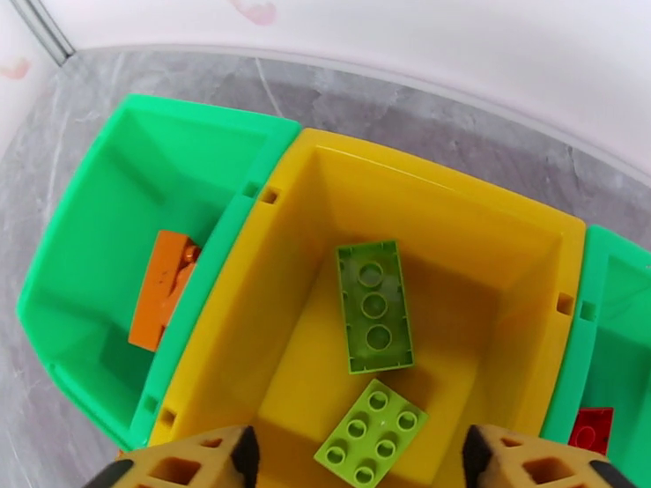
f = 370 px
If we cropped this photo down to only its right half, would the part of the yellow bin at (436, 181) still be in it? yes
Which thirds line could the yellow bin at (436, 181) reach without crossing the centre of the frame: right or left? right
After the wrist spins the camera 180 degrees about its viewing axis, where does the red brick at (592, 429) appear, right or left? left
